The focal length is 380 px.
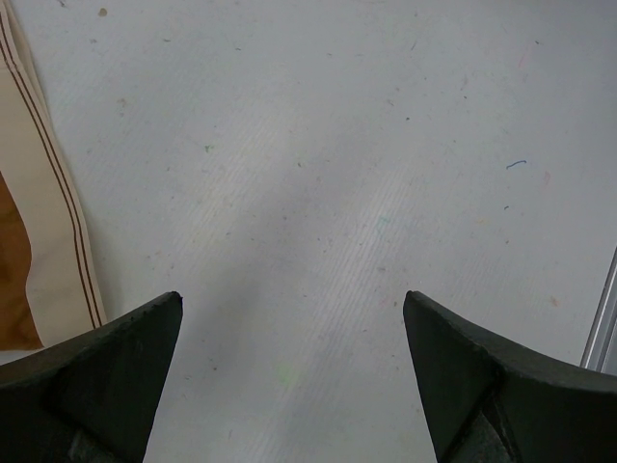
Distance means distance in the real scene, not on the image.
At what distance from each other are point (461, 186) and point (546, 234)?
0.321 feet

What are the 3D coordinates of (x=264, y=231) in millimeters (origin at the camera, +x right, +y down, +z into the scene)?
(-38, -3, 282)

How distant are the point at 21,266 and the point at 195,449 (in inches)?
6.38

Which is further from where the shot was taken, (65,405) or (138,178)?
(138,178)

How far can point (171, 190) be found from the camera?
0.269m

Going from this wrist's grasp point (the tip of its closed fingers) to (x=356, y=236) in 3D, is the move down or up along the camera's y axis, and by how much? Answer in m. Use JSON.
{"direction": "up", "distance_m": 0.023}

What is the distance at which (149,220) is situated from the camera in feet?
0.863

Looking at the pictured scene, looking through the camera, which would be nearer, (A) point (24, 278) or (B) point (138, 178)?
(A) point (24, 278)

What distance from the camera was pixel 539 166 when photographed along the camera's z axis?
356mm

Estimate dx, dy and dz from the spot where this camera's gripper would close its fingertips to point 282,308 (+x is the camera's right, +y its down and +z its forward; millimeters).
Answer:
(-15, 30, 130)

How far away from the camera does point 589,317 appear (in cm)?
34.7

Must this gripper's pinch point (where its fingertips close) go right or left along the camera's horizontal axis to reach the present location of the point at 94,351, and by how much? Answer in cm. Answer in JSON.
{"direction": "left", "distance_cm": 4.4}

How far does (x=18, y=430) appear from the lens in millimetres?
65

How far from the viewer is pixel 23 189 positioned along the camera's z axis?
24.3 centimetres

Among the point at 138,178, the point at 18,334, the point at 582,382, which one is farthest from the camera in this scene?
the point at 138,178

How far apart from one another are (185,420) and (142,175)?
0.172 meters

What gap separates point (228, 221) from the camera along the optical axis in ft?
0.907

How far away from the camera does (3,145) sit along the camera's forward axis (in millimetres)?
243

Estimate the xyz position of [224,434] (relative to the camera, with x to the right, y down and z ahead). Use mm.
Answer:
(-62, 137, 256)

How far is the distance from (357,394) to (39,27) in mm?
350

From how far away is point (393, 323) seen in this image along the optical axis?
0.298 meters

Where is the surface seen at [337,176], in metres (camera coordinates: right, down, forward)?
(0.019, -0.047, 0.303)

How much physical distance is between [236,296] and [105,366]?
18.0cm

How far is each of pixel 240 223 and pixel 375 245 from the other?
108mm

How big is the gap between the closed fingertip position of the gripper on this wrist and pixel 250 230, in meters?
0.140

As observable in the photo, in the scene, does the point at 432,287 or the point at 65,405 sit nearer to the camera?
the point at 65,405

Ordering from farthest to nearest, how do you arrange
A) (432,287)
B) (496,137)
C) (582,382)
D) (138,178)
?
1. (496,137)
2. (432,287)
3. (138,178)
4. (582,382)
